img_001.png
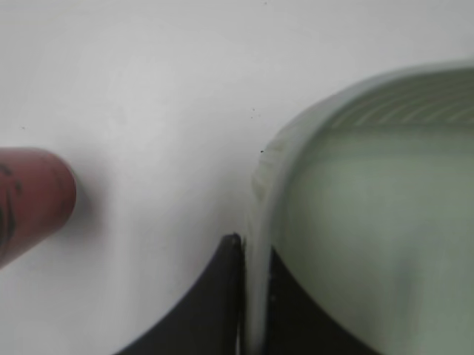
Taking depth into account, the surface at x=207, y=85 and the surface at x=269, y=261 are 145 mm apart.
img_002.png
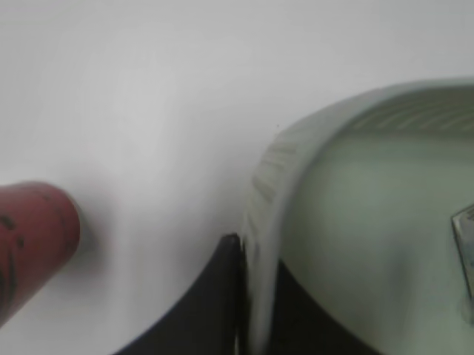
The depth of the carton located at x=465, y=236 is 186 mm.
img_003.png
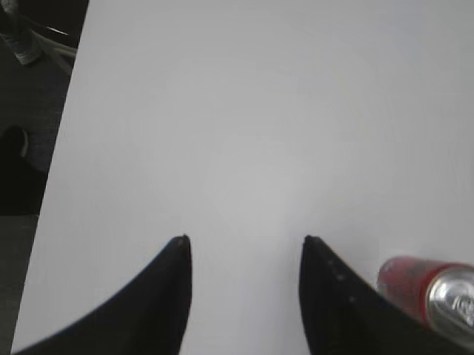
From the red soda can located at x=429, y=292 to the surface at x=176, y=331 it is 206 mm.
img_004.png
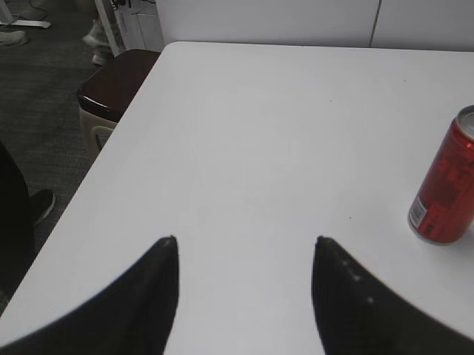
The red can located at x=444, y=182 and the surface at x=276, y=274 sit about 171 mm from each other.
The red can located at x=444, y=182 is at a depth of 315 mm.
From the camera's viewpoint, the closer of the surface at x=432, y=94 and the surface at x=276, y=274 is the surface at x=276, y=274.
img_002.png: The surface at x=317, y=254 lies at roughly 178 mm from the camera.
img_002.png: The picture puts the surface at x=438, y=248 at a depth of 187 mm.
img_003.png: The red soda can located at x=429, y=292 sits 243 mm from the camera.
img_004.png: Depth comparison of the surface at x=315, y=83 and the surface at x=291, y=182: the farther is the surface at x=315, y=83.
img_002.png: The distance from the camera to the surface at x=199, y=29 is 207 mm.
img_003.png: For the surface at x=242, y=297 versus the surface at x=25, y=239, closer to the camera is the surface at x=242, y=297.
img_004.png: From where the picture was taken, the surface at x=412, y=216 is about 369 mm away.
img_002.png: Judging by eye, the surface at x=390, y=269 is 184 mm from the camera.
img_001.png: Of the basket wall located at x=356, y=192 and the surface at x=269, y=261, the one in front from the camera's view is the surface at x=269, y=261.
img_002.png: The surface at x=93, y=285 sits 209 mm from the camera.
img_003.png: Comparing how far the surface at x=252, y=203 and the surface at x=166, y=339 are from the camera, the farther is the surface at x=252, y=203.
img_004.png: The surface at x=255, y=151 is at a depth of 469 mm.
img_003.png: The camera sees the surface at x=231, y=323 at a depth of 381 mm.
